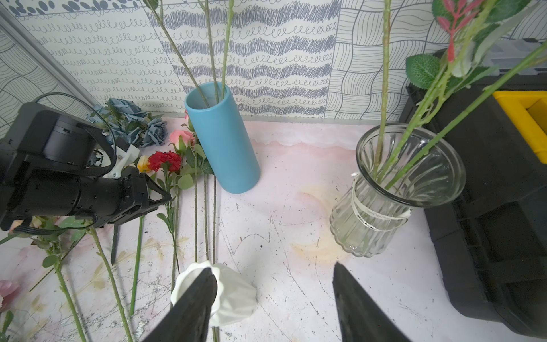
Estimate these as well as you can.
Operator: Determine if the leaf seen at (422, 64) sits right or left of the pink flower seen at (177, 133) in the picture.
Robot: right
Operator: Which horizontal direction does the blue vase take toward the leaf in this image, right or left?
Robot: right
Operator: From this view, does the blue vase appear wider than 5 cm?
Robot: yes
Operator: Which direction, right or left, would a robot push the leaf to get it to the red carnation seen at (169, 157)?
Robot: left
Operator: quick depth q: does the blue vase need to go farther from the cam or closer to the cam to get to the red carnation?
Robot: farther
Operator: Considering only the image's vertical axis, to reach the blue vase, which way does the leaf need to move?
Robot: down
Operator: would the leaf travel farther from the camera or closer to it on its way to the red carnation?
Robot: farther
